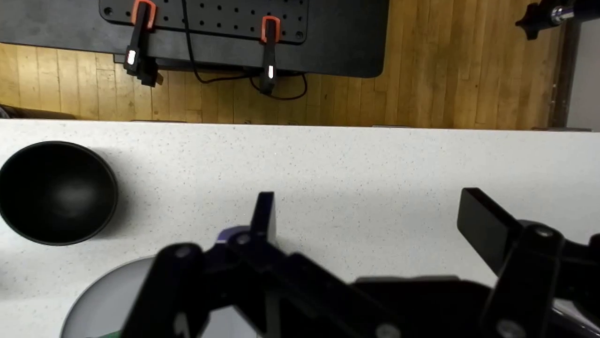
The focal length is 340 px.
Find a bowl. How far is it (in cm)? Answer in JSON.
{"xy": [58, 192], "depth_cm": 43.5}
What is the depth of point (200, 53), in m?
0.538
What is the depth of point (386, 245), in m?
0.580
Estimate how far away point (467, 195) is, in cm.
15.1
